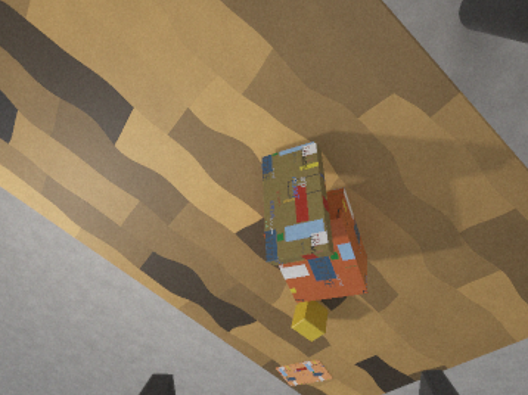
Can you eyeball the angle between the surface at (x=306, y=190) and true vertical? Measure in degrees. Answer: 38°.
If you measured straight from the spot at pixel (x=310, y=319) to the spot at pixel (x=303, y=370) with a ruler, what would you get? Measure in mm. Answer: 179 mm.
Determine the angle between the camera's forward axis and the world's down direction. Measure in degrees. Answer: 33°.
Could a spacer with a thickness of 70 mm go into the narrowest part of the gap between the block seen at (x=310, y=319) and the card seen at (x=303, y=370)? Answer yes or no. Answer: Yes.
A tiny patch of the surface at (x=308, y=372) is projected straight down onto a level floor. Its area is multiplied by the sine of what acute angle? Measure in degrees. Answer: 90°.
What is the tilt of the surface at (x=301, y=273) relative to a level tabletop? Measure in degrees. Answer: 0°.
